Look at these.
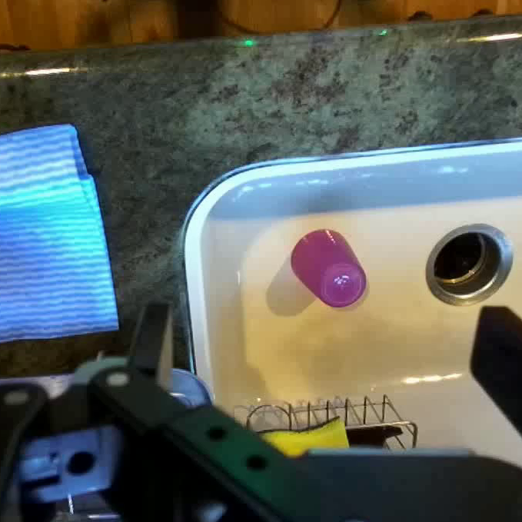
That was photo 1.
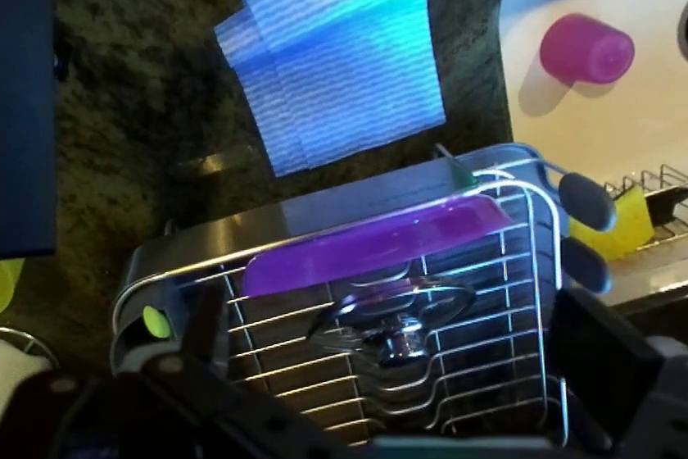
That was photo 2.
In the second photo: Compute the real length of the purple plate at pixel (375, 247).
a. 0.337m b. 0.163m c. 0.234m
b. 0.163m
